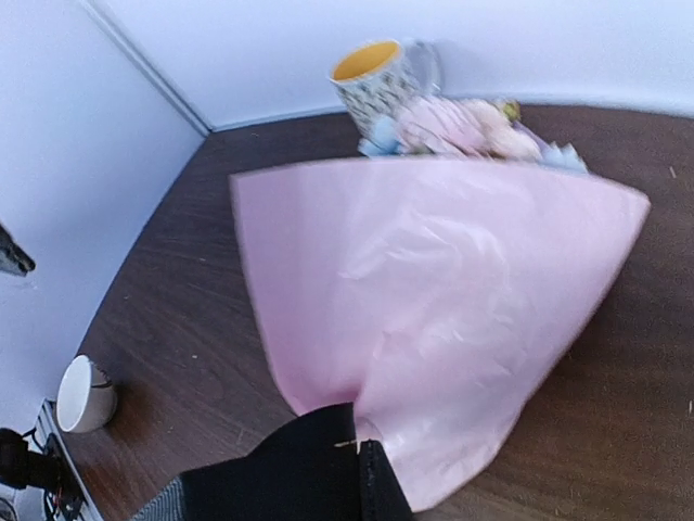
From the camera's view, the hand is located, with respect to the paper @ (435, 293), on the left.
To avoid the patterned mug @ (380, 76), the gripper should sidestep left.
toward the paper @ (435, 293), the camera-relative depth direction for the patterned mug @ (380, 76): closer
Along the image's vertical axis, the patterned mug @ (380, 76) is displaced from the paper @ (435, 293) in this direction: up.
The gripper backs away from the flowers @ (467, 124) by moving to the left.
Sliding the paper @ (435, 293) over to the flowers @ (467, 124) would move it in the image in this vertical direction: up.
